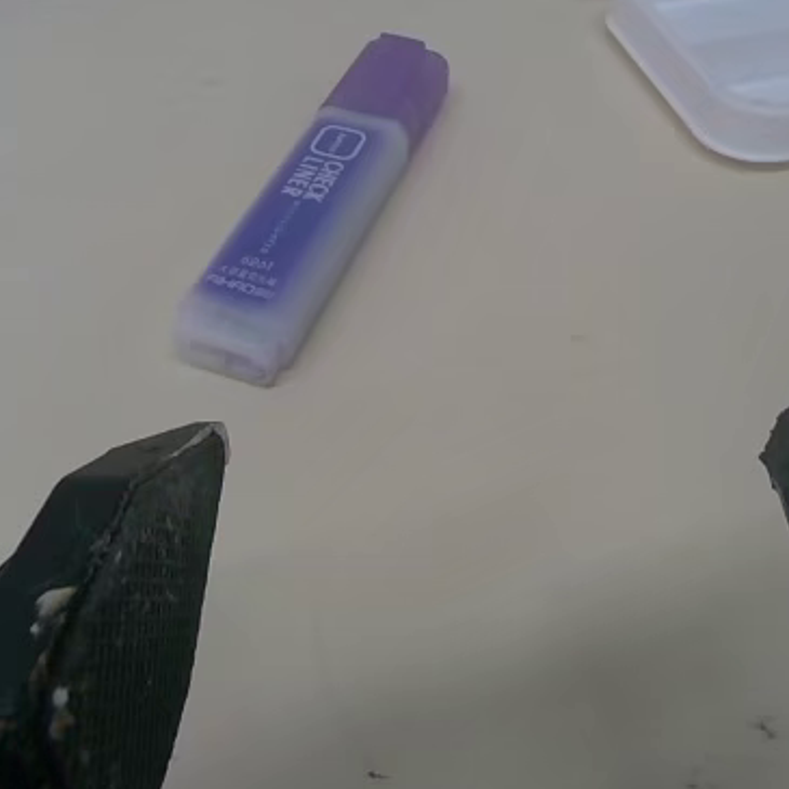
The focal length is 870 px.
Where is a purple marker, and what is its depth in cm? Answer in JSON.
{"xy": [312, 210], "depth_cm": 20.0}
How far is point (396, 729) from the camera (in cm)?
13.2
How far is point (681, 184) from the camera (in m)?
0.231
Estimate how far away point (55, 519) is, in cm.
7.1
